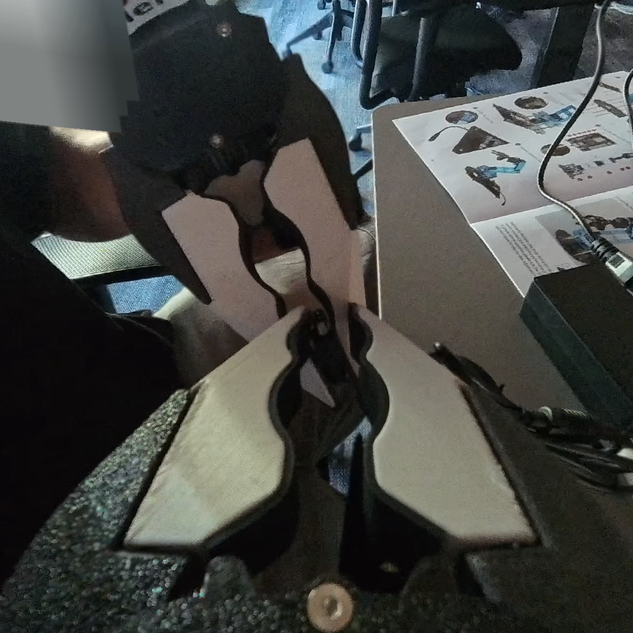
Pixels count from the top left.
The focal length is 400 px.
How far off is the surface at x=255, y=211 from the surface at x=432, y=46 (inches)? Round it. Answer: 49 in.
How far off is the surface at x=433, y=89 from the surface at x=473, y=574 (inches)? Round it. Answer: 59 in.
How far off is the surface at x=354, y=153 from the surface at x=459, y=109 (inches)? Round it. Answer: 59 in.
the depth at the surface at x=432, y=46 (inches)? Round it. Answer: 46 in.
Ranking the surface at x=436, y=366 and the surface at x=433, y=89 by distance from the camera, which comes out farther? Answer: The surface at x=433, y=89.
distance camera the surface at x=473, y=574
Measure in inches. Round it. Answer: 2 in.
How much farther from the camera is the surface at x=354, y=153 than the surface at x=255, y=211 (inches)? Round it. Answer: 67 in.
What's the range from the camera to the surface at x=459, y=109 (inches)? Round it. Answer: 19 in.
